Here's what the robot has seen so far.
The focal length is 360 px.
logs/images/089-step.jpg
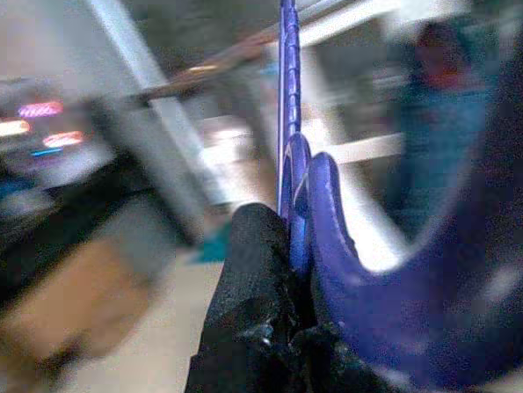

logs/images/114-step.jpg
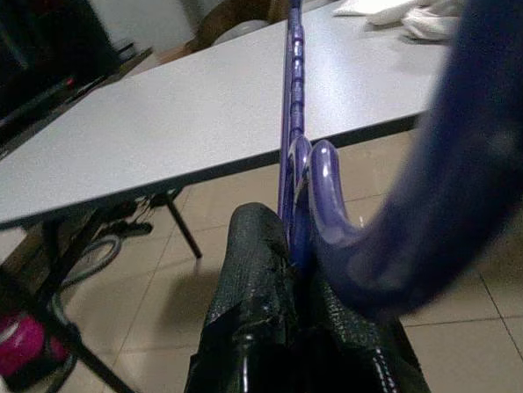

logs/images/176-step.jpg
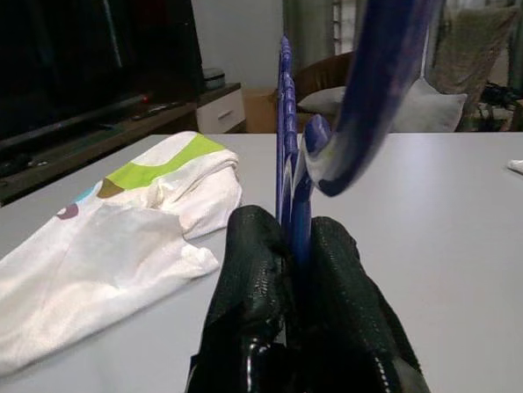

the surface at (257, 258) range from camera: 69 millimetres.
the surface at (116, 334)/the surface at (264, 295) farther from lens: The surface at (116, 334).
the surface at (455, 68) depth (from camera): 1190 millimetres.
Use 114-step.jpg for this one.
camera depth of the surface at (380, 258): 61 millimetres.
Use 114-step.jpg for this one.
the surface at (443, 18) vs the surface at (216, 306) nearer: The surface at (216, 306).
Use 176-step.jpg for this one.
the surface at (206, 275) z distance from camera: 338 millimetres.
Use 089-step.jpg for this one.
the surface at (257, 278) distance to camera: 66 millimetres.
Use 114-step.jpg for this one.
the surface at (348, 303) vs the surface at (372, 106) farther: The surface at (372, 106).
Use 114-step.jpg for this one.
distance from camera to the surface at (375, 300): 62 millimetres.
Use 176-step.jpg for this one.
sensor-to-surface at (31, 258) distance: 319 millimetres.
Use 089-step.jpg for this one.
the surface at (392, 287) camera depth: 58 millimetres.
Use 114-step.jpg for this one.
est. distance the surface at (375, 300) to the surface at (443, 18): 421 millimetres.
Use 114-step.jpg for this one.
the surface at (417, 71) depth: 357 millimetres.
